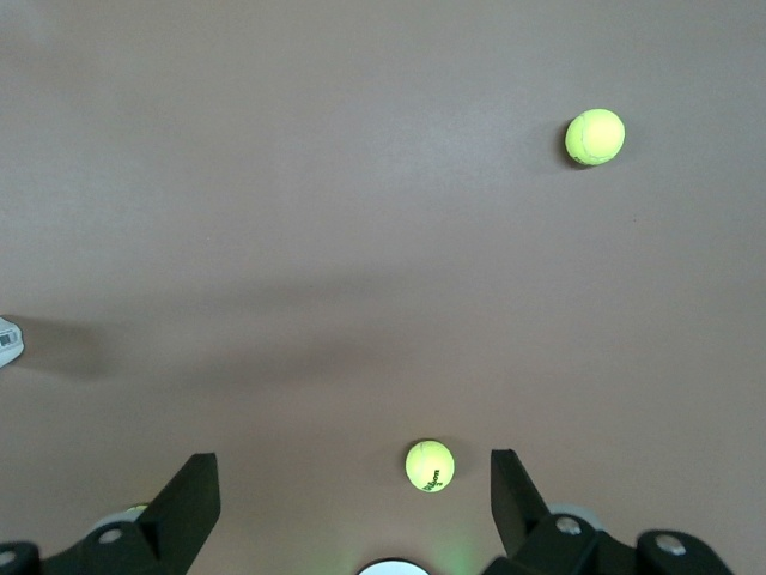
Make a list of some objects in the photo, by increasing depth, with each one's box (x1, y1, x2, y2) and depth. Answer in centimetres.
yellow tennis ball: [565, 109, 625, 165], 54.1 cm
yellow tennis ball: [406, 440, 455, 492], 63.4 cm
white plastic device: [0, 317, 24, 368], 64.3 cm

